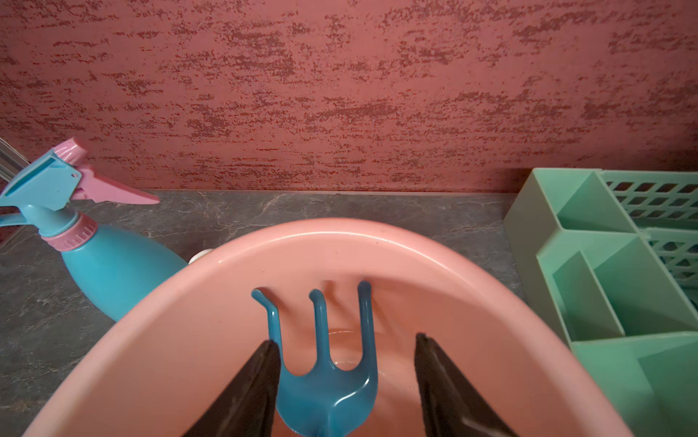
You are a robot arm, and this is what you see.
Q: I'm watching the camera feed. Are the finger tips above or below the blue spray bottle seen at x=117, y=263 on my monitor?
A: The finger tips appear below the blue spray bottle seen at x=117, y=263 in the picture.
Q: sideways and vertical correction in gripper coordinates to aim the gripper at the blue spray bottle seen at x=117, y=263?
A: You'd move 21 cm left and 5 cm down.
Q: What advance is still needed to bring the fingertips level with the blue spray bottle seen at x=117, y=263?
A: 12 cm along the approach axis.
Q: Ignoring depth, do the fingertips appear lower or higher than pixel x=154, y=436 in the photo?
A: In the photo, the fingertips appear higher than pixel x=154, y=436.
